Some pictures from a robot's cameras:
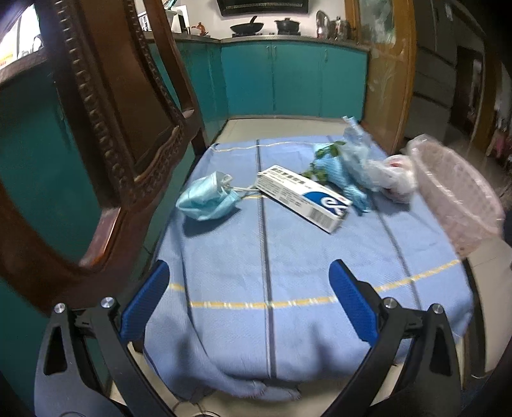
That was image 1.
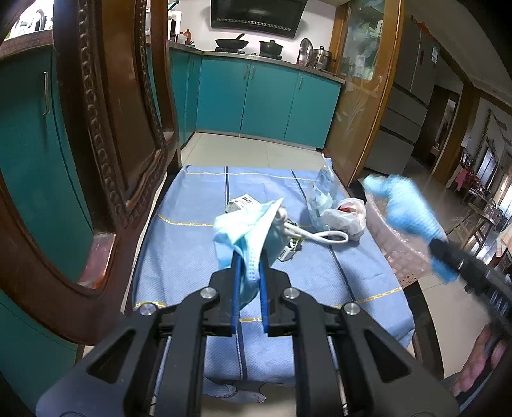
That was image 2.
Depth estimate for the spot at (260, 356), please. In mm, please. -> 171 mm.
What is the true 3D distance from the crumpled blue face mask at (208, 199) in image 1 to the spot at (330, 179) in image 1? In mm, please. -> 180 mm.
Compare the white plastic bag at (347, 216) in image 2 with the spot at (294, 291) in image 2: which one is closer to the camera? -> The spot at (294, 291) in image 2.
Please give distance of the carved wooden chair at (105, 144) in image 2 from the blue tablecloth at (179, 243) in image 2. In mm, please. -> 179 mm.
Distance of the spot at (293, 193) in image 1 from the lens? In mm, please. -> 254 mm.
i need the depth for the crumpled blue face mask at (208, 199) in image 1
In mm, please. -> 235 mm.
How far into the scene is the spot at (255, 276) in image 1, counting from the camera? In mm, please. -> 198 mm.
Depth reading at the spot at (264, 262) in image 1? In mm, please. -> 210 mm.
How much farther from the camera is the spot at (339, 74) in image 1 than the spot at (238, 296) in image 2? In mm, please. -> 1207 mm.
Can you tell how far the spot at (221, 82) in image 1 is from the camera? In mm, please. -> 1390 mm.
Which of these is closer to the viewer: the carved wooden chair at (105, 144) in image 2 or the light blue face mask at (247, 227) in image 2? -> The light blue face mask.
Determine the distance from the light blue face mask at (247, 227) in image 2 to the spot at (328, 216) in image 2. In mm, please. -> 218 mm.
